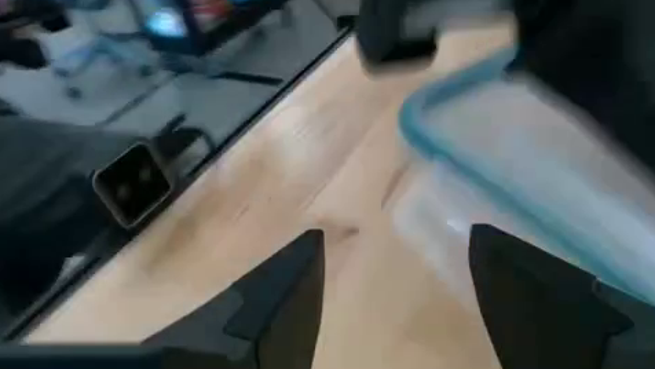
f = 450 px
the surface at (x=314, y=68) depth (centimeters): 41.7
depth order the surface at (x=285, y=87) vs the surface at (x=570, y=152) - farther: surface at (x=285, y=87)
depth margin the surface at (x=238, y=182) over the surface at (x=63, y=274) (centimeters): 4.0
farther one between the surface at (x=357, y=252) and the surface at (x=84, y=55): surface at (x=84, y=55)
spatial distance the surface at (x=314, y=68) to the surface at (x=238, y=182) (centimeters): 15.9
